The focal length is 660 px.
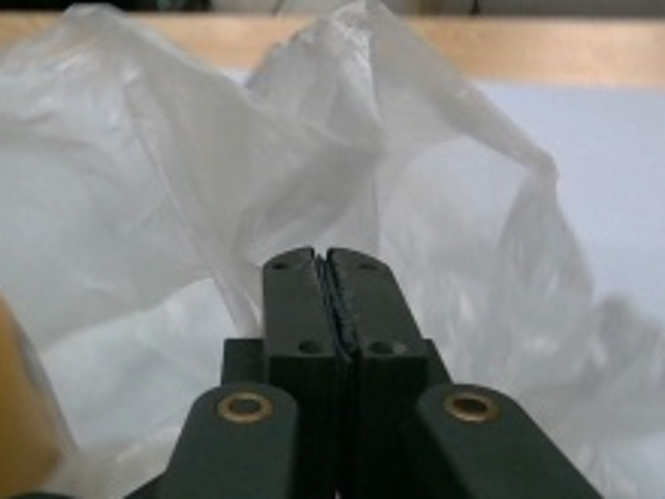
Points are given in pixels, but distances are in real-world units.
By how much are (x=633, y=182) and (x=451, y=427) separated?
0.229 m

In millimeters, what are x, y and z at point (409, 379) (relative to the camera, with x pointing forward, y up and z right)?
(77, -15, 9)

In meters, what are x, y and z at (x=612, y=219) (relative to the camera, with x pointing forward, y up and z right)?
(0.254, 0.011, 0.104)

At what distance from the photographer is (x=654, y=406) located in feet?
0.653

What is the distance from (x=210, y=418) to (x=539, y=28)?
37.9cm

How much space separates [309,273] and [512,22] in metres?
0.348

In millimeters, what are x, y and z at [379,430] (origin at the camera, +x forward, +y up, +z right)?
(77, -21, 5)

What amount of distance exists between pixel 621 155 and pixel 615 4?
168.5 centimetres

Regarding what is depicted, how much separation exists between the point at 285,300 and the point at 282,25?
0.379 meters

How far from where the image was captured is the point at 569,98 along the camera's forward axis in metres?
0.311

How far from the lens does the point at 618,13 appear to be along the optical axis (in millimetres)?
1715

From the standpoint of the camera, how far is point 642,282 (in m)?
0.232

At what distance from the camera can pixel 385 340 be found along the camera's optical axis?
3.17 inches

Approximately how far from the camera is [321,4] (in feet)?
6.299

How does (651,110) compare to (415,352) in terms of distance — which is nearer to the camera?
(415,352)

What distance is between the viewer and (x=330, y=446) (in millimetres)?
78

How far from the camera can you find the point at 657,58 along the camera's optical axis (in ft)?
1.171

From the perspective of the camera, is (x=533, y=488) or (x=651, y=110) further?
(x=651, y=110)

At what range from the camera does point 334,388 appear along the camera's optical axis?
0.256 feet
